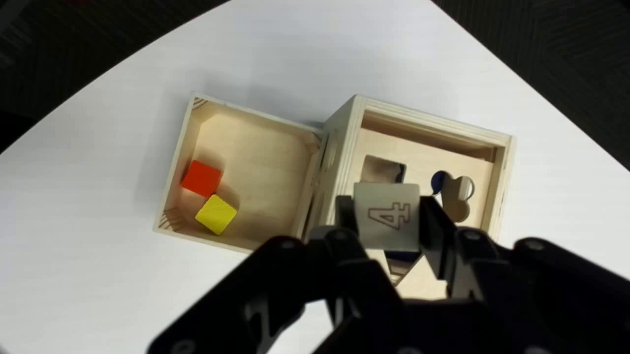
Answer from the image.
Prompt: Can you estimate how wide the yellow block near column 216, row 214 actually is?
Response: 0.031 m

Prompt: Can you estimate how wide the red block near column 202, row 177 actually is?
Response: 0.033 m

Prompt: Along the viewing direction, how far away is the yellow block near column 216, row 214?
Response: 0.361 m

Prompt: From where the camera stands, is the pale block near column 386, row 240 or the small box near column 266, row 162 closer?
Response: the pale block

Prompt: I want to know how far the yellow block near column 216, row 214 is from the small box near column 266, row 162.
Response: 0.080 m

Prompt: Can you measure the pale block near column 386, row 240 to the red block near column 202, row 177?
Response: 0.247 m

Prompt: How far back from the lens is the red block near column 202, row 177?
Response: 0.359 m

